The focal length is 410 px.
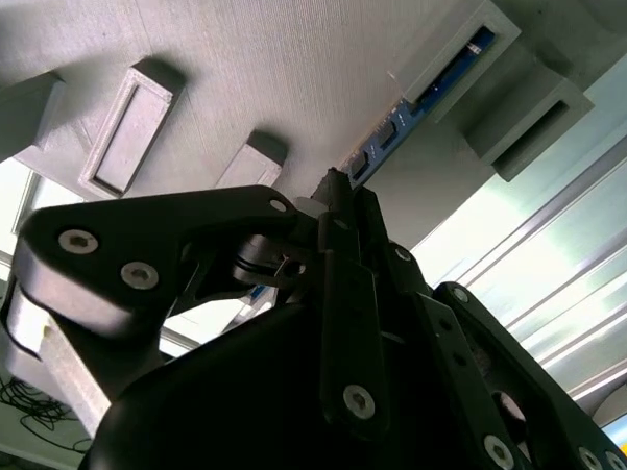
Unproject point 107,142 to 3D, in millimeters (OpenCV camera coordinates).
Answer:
(-78, -35, 156)

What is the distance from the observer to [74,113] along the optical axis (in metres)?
0.162

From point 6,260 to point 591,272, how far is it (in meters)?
0.301

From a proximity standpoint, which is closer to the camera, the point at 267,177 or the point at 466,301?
the point at 466,301

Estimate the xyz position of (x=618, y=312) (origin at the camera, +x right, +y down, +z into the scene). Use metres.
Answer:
(0.161, 0.041, 0.215)

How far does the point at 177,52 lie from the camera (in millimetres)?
147

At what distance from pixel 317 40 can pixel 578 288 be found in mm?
176

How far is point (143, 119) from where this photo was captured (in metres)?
0.152

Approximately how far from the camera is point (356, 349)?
0.074 meters

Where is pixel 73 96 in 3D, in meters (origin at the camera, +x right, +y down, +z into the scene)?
(-0.093, -0.054, 0.158)

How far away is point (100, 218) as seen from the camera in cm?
8.0

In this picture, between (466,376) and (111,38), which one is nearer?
(466,376)

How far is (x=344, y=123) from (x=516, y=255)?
0.355ft

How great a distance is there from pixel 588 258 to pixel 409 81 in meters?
0.135

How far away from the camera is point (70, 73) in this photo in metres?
0.153

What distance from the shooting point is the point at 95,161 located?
0.161 metres

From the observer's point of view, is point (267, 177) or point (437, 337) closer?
point (437, 337)

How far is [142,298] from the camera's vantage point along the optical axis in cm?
6.9

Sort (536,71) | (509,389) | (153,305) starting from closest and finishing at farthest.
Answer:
1. (153,305)
2. (509,389)
3. (536,71)

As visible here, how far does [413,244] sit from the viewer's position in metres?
0.192

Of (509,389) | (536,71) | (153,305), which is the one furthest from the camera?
(536,71)

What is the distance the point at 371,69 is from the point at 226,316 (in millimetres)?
152

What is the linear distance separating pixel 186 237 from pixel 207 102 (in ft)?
0.289
